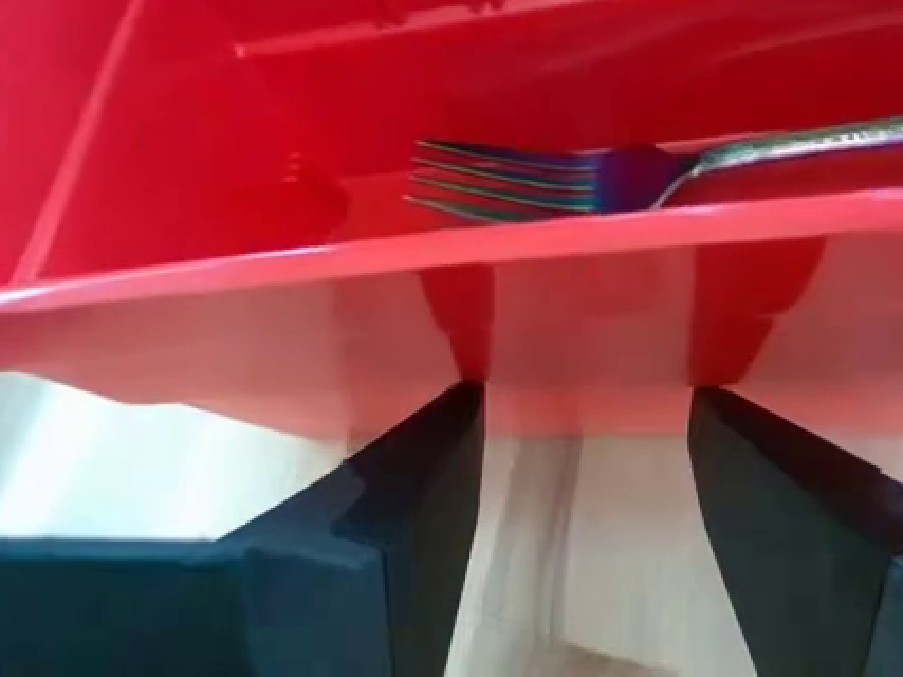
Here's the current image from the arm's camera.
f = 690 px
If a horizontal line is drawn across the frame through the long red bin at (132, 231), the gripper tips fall below it.
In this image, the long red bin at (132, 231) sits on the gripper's left.
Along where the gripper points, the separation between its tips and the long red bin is 3.6 centimetres.
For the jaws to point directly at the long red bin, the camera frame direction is up.
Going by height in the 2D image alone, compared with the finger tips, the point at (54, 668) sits lower.
